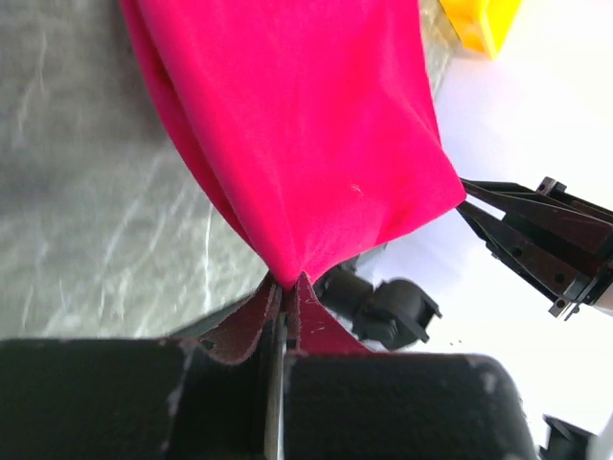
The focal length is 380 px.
Report the depth value at pixel 349,164. Give it in cm. Leave out the unit.
Answer:
24
Report the depth value at pixel 397,250. Give it in cm. Leave out the unit.
Answer:
79
Report the depth value at pixel 474,96. Give it in cm. Leave out the unit.
Answer:
66
Report the depth value at pixel 50,299. Give it in cm. Leave out the unit.
Answer:
19
